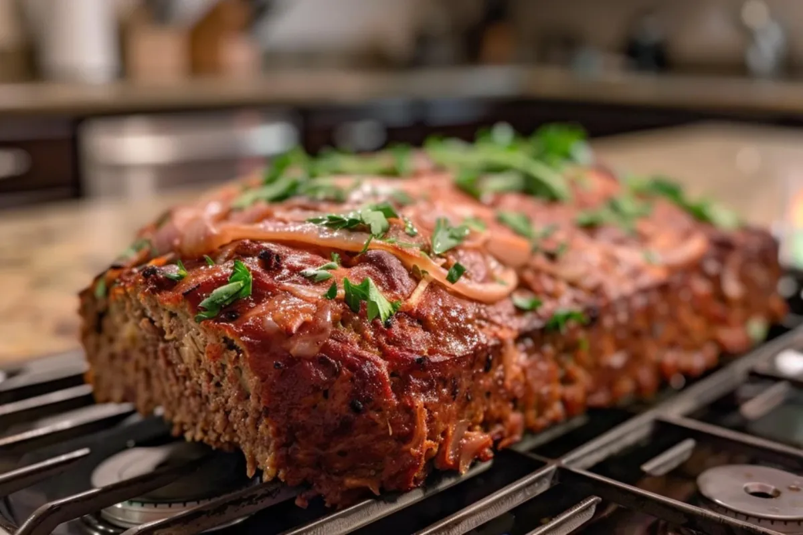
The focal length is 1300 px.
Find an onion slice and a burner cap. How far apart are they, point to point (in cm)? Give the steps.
Onion slice: pixel (354, 245), depth ≈ 36.0 cm
Burner cap: pixel (173, 491), depth ≈ 35.6 cm
Gap across the image ≈ 8.4 cm
Depth gap = 36.0 - 35.6 = 0.4 cm
Total distance = √(gap across the image² + depth gap²) = √(8.4² + 0.4²) = 8.4 cm
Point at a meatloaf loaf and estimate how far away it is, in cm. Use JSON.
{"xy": [417, 305], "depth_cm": 35.5}
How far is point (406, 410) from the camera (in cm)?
34.1
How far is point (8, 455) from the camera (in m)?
0.38
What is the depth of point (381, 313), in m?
0.34
